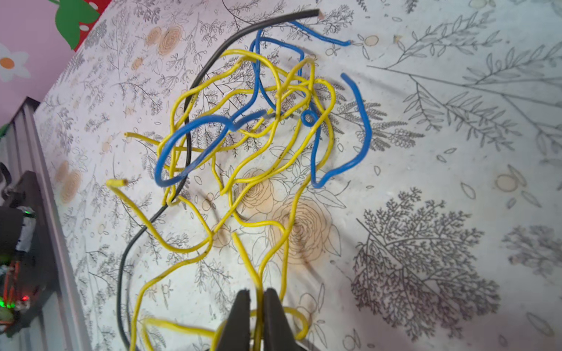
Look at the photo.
Query: Hey, which is nearer the camera, the spot at pixel 151,275 or the spot at pixel 216,33?
Result: The spot at pixel 151,275.
Query: What's farther from the viewpoint: the spot at pixel 96,252 or the spot at pixel 534,80?
Result: The spot at pixel 96,252.
Query: For this image, determine the depth of the spot at pixel 96,211.
Result: 9.4 inches.
